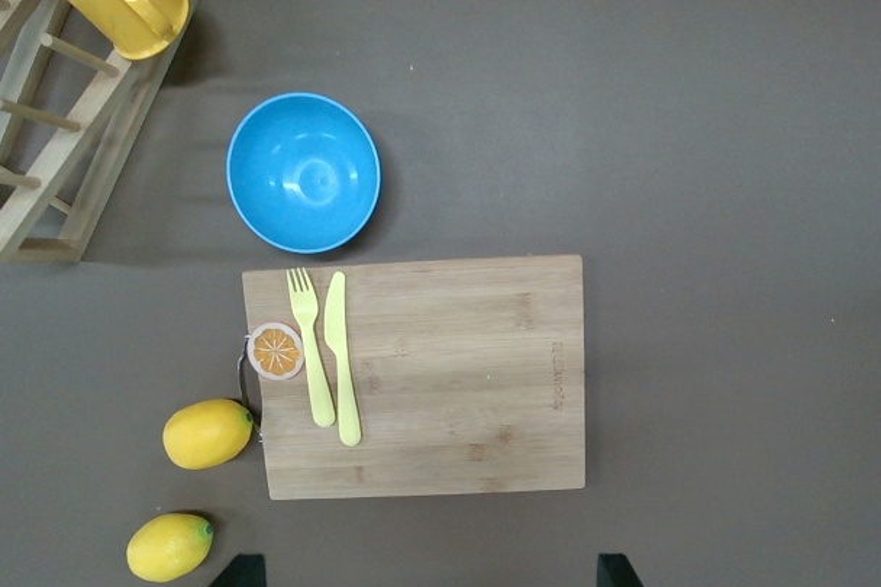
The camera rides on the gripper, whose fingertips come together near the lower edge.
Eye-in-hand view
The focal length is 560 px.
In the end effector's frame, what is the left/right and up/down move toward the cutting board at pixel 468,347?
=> The gripper should go 1.0 cm right and 3.5 cm up.
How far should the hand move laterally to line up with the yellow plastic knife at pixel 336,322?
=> It comes to 11.8 cm left.
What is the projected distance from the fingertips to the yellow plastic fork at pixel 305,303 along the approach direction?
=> Close to 38.6 cm.
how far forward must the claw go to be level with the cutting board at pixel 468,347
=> 39.4 cm along the approach axis.
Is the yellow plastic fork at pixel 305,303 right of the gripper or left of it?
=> Left for the yellow plastic fork at pixel 305,303.
